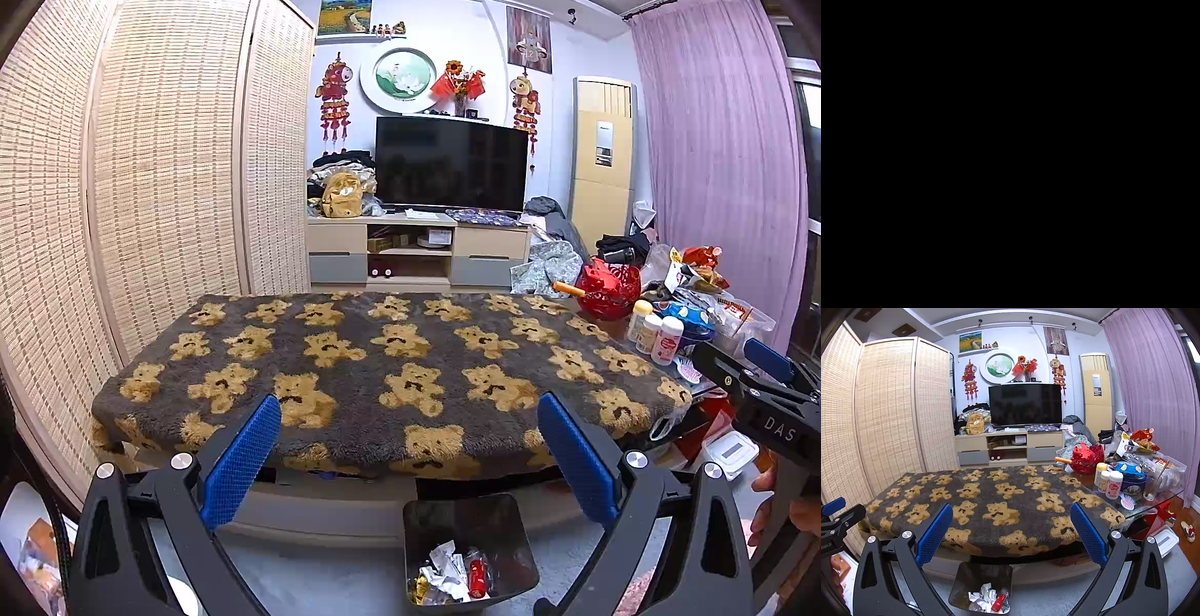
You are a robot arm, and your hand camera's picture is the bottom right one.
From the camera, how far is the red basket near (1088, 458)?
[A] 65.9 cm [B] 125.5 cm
A

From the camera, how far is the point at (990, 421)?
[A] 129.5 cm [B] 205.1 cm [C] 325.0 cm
B

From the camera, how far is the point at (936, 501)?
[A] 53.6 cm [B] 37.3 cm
A

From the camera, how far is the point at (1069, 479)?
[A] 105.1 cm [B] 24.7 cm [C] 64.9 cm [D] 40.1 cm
C

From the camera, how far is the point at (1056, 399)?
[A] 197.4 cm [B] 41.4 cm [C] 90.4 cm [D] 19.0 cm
A

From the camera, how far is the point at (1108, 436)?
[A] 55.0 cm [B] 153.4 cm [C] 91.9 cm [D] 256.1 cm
B

